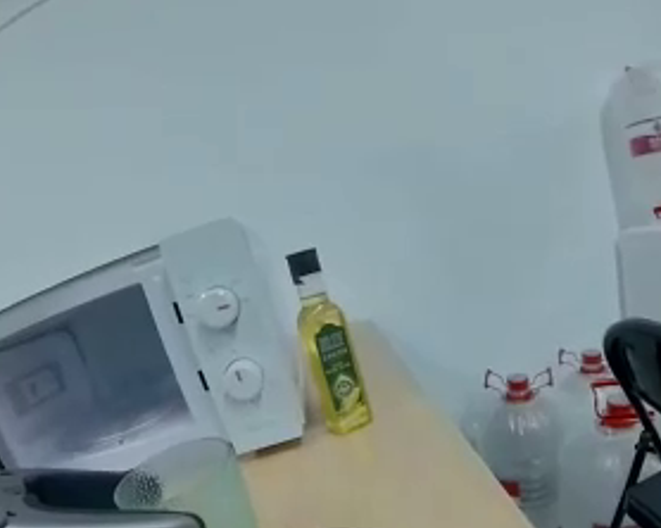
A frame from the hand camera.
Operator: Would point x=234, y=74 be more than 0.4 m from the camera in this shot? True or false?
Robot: true
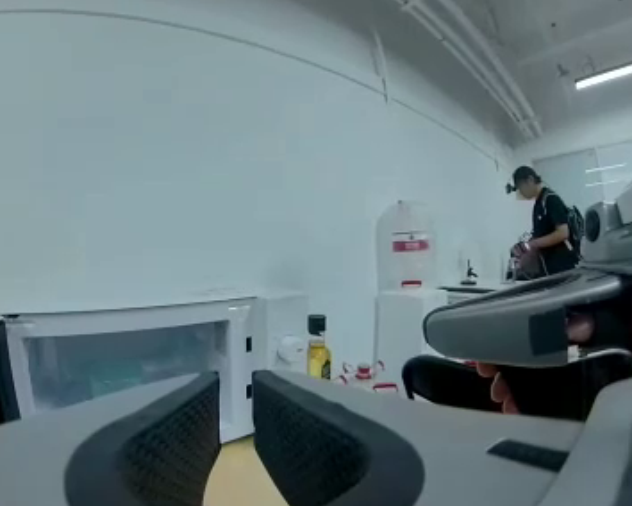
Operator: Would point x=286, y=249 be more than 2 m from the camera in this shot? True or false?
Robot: false
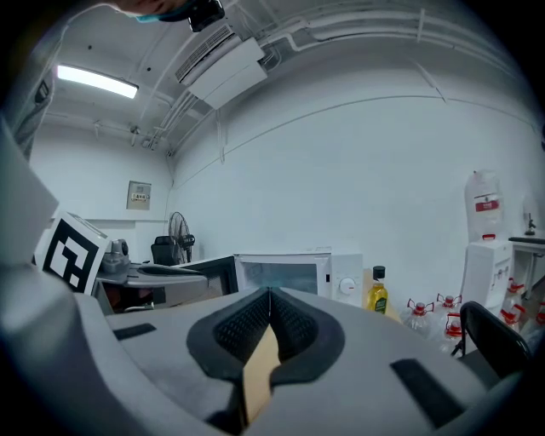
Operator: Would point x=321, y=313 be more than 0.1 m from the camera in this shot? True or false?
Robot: false
